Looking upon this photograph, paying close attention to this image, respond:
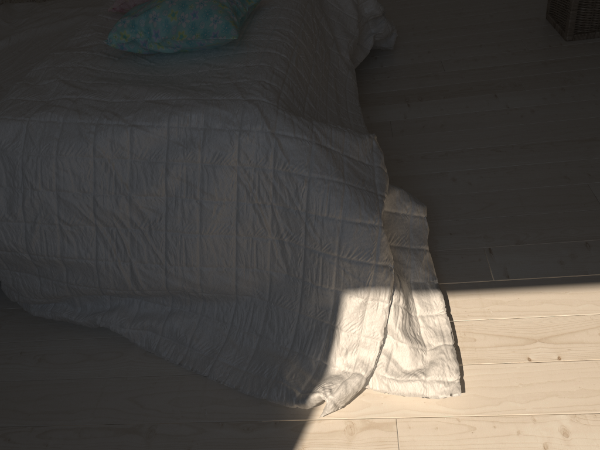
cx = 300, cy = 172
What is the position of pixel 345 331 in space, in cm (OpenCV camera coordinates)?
(10, 34, 110)

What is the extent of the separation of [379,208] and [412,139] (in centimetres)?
75

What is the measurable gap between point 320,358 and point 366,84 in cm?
132

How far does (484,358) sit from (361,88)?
1.28 meters

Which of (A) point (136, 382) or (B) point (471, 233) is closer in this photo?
(A) point (136, 382)

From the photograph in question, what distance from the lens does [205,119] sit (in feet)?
3.70

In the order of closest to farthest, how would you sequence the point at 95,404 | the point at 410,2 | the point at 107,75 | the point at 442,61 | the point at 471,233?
the point at 95,404, the point at 107,75, the point at 471,233, the point at 442,61, the point at 410,2

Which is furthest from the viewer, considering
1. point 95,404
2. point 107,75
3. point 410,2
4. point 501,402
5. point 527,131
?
point 410,2

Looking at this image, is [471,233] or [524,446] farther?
[471,233]

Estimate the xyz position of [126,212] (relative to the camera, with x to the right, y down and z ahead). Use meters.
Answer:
(-0.39, 0.09, 1.16)

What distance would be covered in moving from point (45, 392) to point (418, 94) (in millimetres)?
1572

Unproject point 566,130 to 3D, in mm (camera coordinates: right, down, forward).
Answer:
(875, -140, 1700)

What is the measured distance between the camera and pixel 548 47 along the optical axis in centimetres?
218

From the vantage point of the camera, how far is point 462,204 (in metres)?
1.50

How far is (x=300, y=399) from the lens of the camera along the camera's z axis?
105 centimetres

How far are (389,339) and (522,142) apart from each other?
0.91m

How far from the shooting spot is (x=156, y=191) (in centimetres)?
115

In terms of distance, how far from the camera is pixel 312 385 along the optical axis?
108 cm

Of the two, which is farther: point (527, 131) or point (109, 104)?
point (527, 131)

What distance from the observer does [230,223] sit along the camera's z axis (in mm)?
1158

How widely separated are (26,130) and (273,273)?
0.64 meters

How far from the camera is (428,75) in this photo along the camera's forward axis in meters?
2.14

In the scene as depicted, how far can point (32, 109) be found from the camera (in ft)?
3.92
